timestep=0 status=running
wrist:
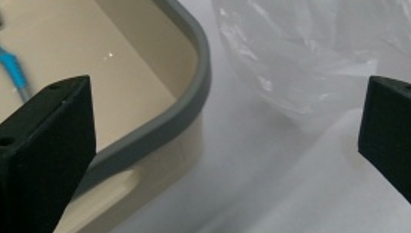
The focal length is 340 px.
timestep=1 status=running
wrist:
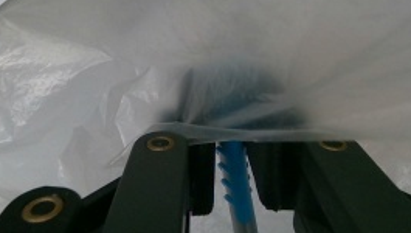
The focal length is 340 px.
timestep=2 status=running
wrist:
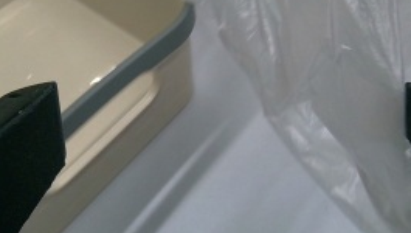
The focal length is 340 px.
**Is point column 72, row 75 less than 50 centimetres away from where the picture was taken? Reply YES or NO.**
YES

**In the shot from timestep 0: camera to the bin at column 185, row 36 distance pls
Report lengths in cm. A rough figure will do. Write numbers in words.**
fifteen centimetres

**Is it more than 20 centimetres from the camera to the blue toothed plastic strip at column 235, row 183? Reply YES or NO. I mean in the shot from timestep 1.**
NO

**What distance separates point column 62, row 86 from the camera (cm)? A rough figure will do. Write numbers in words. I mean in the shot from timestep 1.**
twenty centimetres

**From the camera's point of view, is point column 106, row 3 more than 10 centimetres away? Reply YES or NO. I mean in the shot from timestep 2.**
YES

